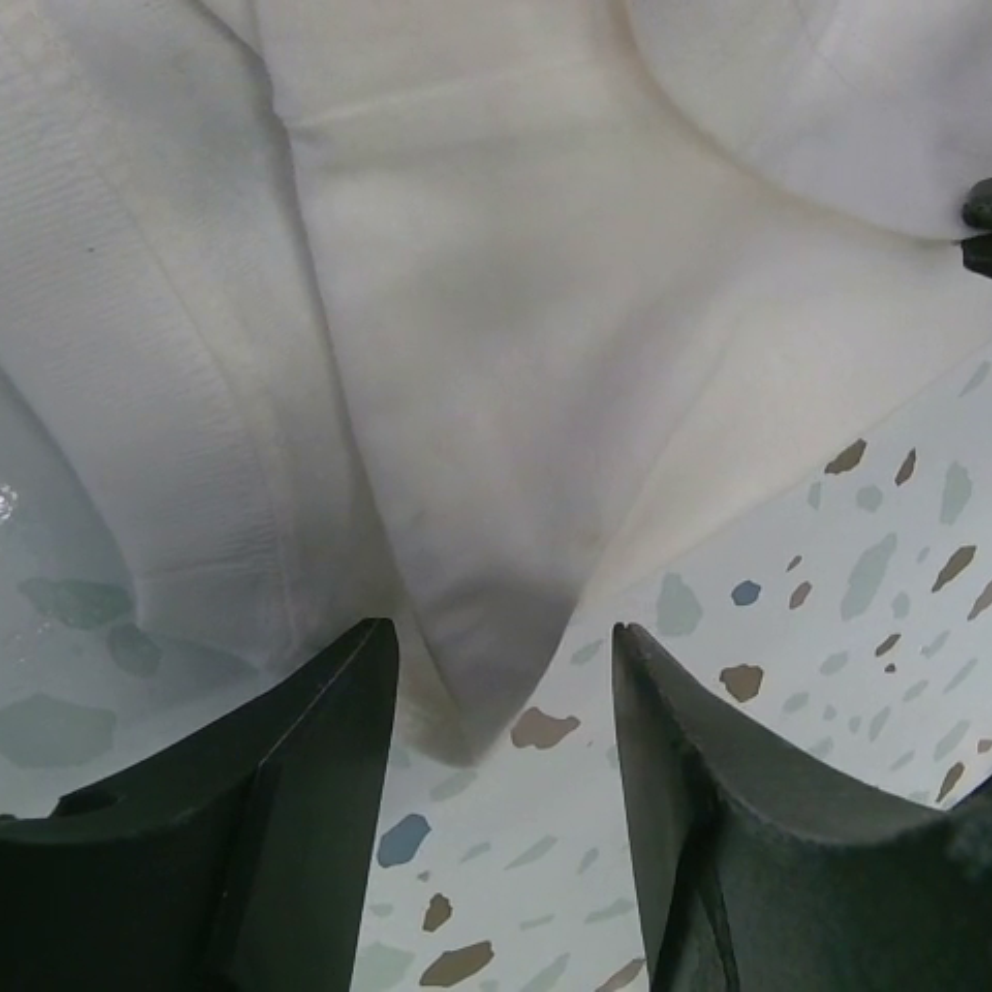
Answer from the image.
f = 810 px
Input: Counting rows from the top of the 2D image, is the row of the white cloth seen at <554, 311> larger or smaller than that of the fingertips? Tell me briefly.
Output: The row number is smaller for the white cloth seen at <554, 311>.
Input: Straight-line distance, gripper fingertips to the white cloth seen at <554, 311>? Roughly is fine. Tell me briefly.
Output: Around 2 inches to the white cloth seen at <554, 311>.
